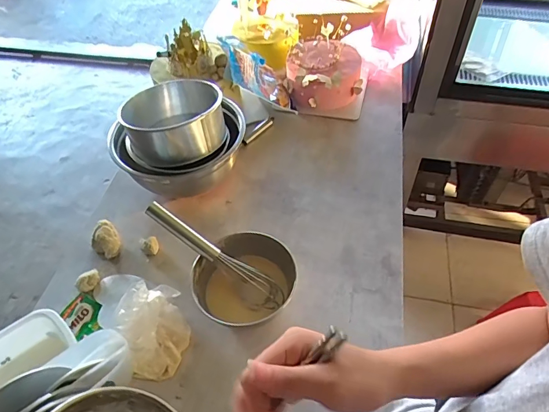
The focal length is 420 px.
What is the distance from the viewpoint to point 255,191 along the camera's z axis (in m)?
0.839

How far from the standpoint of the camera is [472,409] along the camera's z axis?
29.5cm

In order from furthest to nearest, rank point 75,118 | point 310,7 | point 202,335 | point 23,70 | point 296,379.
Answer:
point 23,70
point 75,118
point 310,7
point 202,335
point 296,379

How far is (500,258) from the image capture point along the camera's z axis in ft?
5.106

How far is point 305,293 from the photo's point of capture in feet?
2.270

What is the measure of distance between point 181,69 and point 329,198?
437mm

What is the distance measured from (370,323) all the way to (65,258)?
1.781 ft

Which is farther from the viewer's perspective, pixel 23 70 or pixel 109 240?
pixel 23 70

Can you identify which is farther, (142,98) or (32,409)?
(142,98)

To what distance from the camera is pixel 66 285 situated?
0.737m

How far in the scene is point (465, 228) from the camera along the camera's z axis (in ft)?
4.782

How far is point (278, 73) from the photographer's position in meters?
1.032

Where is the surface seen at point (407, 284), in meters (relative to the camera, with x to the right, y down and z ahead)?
(0.492, 0.291, 1.537)

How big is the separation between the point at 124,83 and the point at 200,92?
176.7 centimetres

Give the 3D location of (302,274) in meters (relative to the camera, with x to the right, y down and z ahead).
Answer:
(0.047, 0.117, 0.712)

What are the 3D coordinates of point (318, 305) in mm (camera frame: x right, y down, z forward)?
(72, 161, 678)

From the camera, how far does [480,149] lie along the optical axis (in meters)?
1.210

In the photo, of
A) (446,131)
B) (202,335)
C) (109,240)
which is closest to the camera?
(202,335)

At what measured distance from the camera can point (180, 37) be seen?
2.872 ft

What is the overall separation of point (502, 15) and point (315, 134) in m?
1.175

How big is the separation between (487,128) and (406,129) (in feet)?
0.721

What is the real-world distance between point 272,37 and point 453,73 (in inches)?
19.81

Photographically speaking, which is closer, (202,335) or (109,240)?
(202,335)
